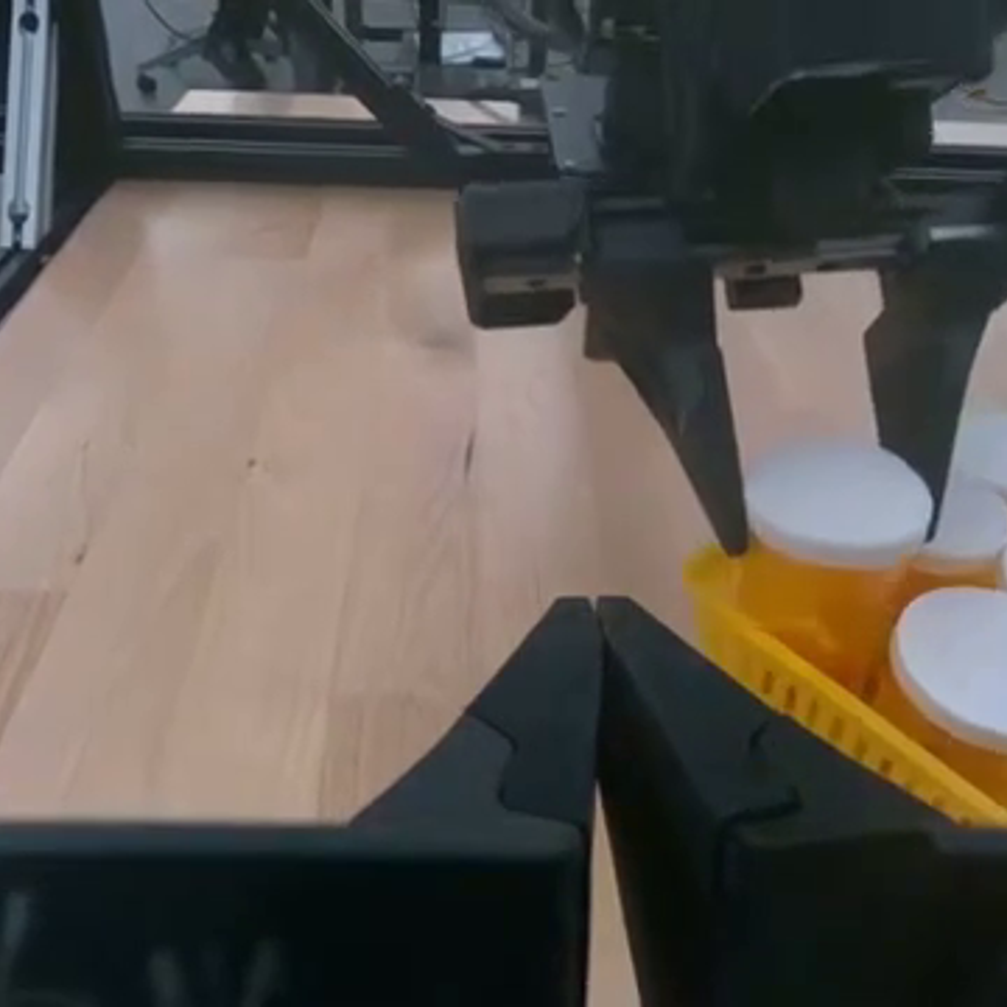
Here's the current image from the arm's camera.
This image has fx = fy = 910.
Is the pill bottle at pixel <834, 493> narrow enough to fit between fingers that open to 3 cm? No.
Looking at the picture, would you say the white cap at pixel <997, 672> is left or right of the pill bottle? Right.
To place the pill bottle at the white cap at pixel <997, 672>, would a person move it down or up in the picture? Down.
